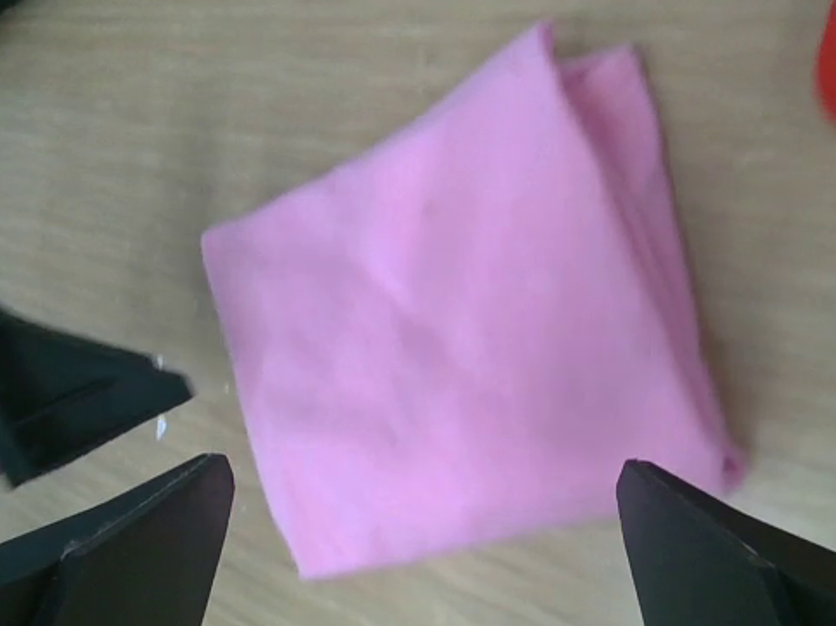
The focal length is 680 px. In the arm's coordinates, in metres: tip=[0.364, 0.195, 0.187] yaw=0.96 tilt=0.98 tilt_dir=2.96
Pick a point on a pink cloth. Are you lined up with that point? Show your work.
Pink cloth: at (457, 315)
Where the gripper would land if it went straight down: (602, 435)
Offset right in the picture: about -0.066 m
Offset up in the picture: about 0.049 m
Picture right, in the arm's axes = (cos(yaw), sin(yaw)) = (cos(0.96), sin(0.96)) = (0.574, 0.819)
Picture up, in the arm's axes = (-sin(yaw), cos(yaw)) = (-0.819, 0.574)
Move = offset right * picture right + offset up * picture up = -0.066 * (0.574, 0.819) + 0.049 * (-0.819, 0.574) = (-0.078, -0.026) m
New position = tip + move = (0.364, 0.195) + (-0.078, -0.026) = (0.286, 0.169) m
Distance to move = sqrt((-0.078)^2 + (-0.026)^2) = 0.082 m
Lined up (within 0.02 m)? 0.082 >= 0.02, so no
